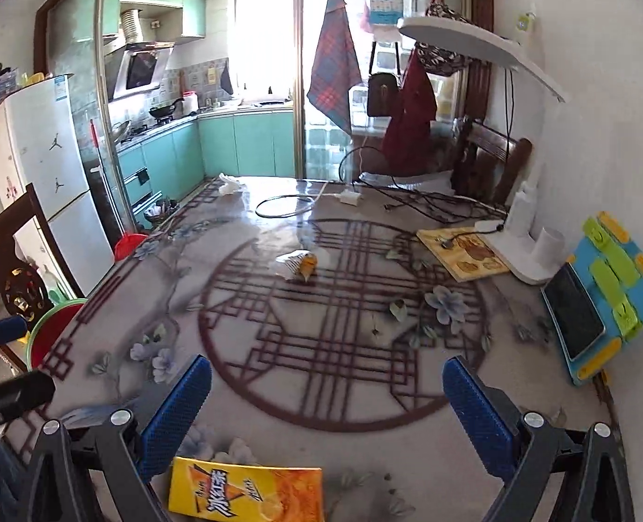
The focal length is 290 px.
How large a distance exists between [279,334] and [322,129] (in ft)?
3.469

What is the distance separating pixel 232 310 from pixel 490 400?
363mm

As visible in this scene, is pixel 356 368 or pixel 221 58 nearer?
pixel 356 368

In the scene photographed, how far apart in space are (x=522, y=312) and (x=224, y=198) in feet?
2.295

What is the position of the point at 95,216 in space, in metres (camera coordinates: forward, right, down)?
(1.489, -1.532, -0.331)

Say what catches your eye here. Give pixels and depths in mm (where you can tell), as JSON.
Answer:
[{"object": "yellow book", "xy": [463, 251], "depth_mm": 492}, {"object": "crumpled tissue", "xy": [228, 184], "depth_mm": 704}, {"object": "phone", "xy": [575, 312]}]

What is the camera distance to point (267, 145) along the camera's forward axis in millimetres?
2628

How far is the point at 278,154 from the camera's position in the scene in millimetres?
2672

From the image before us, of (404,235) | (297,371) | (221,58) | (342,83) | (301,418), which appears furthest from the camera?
(221,58)

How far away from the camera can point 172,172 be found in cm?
232.4

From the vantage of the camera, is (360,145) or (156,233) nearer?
(156,233)

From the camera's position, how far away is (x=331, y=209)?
2.058 ft

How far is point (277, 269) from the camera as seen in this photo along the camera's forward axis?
0.407 m

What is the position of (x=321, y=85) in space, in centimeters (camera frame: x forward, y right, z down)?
(98.8, -0.1, -70.0)

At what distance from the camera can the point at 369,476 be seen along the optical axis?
20.9cm

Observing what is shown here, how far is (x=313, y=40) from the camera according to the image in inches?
35.89

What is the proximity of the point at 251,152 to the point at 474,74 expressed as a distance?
7.543 feet

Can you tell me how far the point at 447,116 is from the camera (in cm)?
103.7
